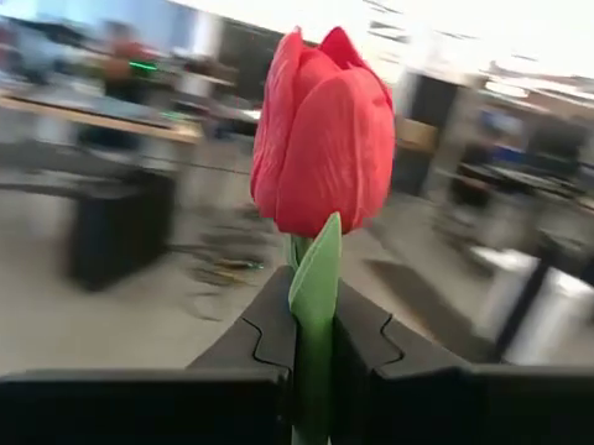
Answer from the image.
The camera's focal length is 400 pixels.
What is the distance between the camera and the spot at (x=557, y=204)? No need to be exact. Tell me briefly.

Maybe 4.0 metres.

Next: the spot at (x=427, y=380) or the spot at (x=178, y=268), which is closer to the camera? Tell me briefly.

Should be the spot at (x=427, y=380).

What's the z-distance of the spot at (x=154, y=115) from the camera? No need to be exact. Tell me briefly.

It's roughly 2.6 metres from the lens.

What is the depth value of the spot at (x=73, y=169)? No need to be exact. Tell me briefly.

2.3 metres or so.

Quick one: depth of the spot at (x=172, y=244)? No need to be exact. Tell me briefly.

About 2.9 metres.

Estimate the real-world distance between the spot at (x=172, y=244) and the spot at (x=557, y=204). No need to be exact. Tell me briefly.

Best guess: 3.6 metres.

